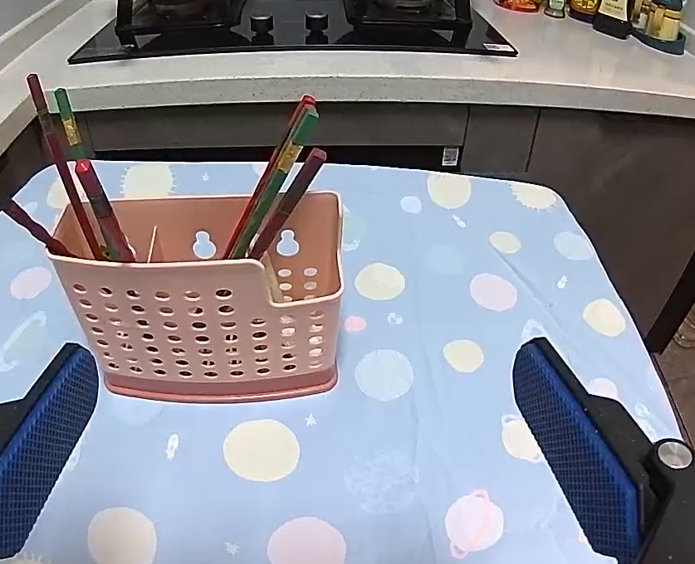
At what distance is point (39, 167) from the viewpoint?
708mm

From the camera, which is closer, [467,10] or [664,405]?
[664,405]

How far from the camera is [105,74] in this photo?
0.68m

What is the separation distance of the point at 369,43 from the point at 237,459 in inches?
26.40

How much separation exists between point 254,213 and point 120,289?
3.76 inches

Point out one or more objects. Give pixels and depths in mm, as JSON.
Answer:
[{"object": "pink perforated caddy", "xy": [212, 303], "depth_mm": 307}]

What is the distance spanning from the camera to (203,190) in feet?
1.78

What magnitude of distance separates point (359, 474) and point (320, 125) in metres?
0.55

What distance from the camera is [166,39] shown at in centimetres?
77.6

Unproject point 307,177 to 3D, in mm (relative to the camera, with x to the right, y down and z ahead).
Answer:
(-19, -51, 249)

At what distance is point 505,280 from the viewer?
48.9 centimetres

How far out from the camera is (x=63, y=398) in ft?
0.29

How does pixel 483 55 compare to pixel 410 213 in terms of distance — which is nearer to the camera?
pixel 410 213

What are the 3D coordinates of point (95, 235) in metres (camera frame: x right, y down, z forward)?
(-0.175, -0.029, 0.328)

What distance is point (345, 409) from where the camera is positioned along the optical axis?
0.38 meters

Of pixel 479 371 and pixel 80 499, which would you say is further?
pixel 479 371

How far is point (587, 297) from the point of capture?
476mm

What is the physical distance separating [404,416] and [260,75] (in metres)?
0.51
